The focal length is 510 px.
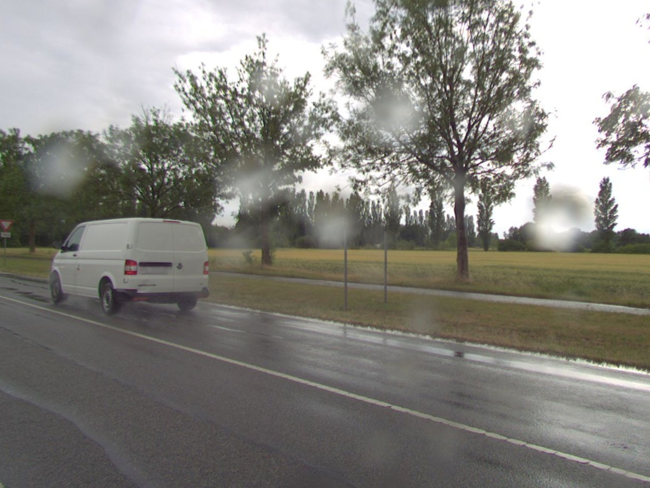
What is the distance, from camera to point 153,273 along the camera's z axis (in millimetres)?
9384

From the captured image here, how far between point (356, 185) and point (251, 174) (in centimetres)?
993

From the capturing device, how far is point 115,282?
10.3m

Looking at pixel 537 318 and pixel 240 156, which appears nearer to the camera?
pixel 537 318

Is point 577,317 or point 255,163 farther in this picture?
point 255,163

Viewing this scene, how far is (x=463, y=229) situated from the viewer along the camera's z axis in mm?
19794

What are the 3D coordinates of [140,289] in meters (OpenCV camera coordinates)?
(-3.27, 0.79, 9.56)

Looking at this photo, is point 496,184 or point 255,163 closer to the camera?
point 496,184

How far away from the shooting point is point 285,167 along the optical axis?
3280cm

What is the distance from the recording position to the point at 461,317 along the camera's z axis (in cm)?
1140

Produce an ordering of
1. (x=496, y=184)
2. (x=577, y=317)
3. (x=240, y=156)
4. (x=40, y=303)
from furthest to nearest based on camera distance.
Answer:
(x=240, y=156)
(x=496, y=184)
(x=40, y=303)
(x=577, y=317)

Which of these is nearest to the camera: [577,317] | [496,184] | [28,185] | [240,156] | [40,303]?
[577,317]

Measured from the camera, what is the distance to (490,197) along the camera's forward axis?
20237mm

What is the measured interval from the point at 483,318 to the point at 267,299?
6.75 m

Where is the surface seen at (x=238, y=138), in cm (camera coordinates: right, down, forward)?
(-466, -559, 2831)

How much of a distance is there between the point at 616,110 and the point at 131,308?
12.7 m

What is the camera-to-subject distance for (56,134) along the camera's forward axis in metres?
50.7

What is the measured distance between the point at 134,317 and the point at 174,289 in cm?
82

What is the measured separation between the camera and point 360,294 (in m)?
15.9

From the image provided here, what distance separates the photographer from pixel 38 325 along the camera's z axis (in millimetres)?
9463

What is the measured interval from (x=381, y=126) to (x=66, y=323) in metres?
13.6

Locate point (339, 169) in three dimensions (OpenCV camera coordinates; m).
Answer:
(0.64, -2.98, 20.93)

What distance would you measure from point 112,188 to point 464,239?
1185 inches
